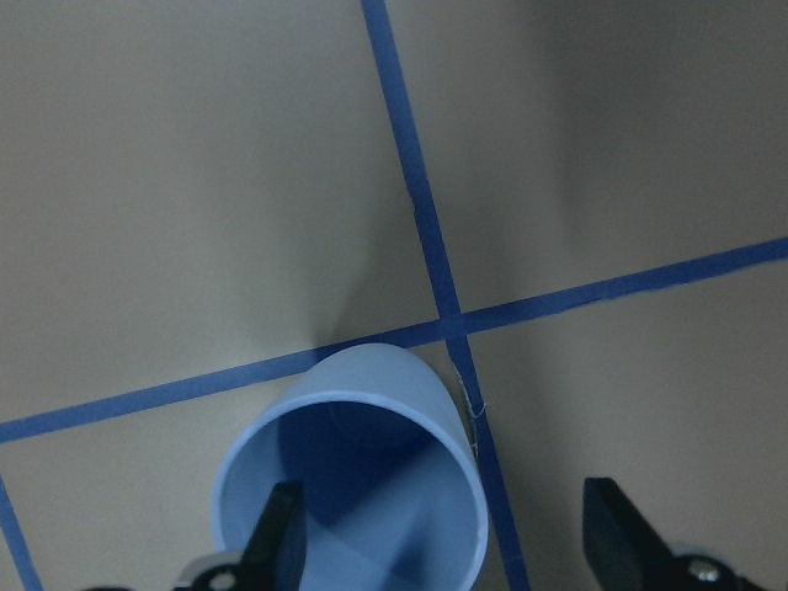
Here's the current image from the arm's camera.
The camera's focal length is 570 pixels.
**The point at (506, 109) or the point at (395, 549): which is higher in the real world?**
It's the point at (395, 549).

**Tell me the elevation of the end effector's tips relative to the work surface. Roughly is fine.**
The tips are 10 cm up.

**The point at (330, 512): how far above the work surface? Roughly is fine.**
Its height is 5 cm.

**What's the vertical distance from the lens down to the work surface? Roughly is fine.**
It's 25 cm up.

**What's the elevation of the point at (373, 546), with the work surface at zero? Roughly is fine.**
It's 7 cm up.

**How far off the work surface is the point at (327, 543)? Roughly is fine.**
It's 7 cm up.

